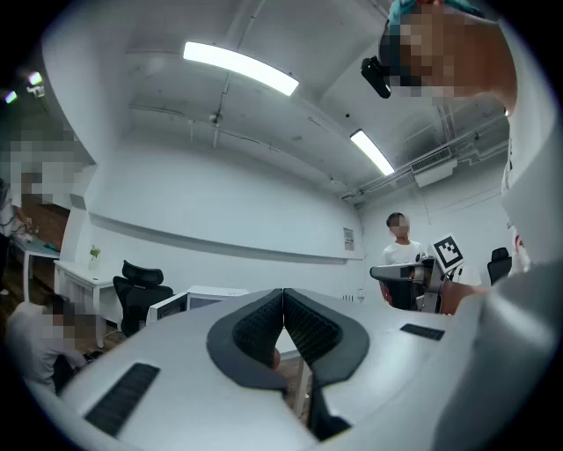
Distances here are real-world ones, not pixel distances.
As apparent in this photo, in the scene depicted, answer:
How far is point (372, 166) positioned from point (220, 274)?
3510 millimetres

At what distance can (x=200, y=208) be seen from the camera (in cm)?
167.0

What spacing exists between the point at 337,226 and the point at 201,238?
8.809 ft

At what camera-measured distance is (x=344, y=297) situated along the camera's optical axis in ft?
8.681

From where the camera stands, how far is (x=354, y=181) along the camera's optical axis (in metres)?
2.888

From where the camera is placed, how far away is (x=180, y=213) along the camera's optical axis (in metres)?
1.527

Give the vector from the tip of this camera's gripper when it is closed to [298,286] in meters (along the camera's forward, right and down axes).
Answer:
(2.104, 0.293, 1.053)

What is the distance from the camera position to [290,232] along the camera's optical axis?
89.21 inches

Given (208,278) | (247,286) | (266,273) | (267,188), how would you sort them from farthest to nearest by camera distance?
(267,188) → (266,273) → (247,286) → (208,278)

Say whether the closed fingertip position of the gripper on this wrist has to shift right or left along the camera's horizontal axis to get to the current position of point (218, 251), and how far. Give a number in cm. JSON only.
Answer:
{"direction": "left", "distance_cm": 91.2}

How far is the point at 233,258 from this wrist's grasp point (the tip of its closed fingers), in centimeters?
193.9

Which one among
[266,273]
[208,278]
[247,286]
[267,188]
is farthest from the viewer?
[267,188]

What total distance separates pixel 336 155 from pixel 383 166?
0.908 meters

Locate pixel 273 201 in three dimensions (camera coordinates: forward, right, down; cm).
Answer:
(226.5, -14.7, -39.8)

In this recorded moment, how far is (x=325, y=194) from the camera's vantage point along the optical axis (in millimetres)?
3015

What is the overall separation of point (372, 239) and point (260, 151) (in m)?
3.307

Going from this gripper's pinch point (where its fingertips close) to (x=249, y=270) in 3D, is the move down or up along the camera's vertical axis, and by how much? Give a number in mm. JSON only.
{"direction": "down", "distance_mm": 650}

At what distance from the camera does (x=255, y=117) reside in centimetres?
173.4

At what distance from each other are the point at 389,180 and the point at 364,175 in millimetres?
566

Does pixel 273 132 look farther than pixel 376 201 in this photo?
No

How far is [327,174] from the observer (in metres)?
2.500

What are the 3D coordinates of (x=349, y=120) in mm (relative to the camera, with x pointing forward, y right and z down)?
(1676, 1094, -1677)

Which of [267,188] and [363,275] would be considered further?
[363,275]

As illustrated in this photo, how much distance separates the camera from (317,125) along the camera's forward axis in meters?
1.810

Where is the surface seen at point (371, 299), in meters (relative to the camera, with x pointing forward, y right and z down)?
(2.592, 2.171, 1.828)

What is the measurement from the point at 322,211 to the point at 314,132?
5.134ft
